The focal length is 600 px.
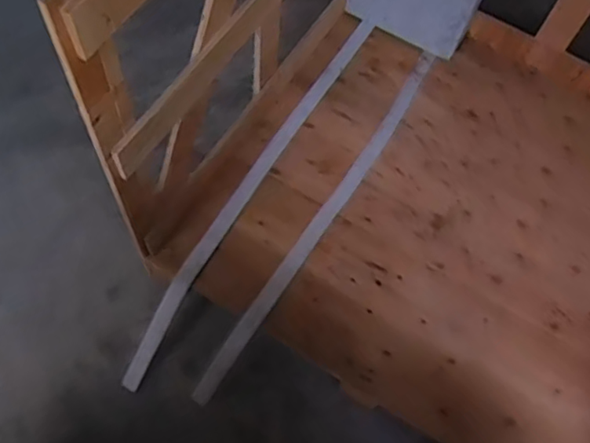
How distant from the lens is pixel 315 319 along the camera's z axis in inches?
49.04

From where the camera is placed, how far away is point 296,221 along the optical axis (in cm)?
135.7

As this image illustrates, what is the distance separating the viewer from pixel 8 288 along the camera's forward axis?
4.392 feet

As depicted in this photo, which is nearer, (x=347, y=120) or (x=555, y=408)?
(x=555, y=408)

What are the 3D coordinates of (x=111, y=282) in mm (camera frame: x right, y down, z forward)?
(-404, 133, 1320)

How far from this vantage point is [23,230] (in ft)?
4.514

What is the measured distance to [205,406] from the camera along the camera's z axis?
122.8cm

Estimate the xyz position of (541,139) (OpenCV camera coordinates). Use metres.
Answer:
(0.616, -0.205, 1.502)

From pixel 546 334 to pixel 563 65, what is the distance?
0.740 meters

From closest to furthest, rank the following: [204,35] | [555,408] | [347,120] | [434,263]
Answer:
[204,35], [555,408], [434,263], [347,120]

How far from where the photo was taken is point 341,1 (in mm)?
1656

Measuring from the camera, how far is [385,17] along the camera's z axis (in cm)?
162.4

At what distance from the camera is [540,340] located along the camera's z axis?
1.249 meters

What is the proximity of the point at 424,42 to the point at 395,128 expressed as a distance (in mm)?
308

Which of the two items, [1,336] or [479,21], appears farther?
[479,21]

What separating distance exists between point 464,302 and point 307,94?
0.633 metres

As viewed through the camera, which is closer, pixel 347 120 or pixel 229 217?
pixel 229 217

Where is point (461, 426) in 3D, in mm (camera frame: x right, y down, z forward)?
(326, 400, 1177)

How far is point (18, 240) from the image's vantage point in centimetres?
137.3

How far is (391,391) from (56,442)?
67.6 centimetres

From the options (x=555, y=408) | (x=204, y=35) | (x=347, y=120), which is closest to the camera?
(x=204, y=35)

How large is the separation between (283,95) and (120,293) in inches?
24.26

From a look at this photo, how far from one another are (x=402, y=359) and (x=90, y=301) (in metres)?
0.669
